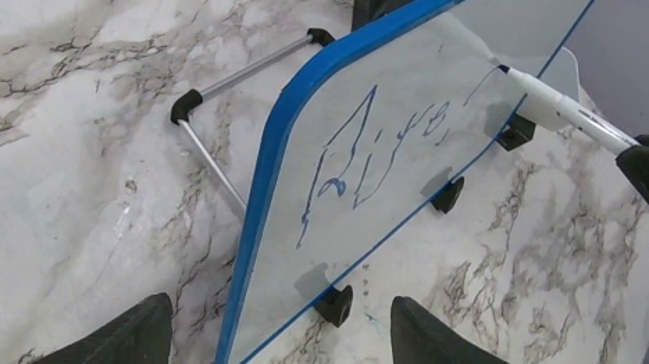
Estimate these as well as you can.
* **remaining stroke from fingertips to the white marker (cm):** 12.5
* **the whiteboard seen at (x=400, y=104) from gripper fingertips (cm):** 8.9
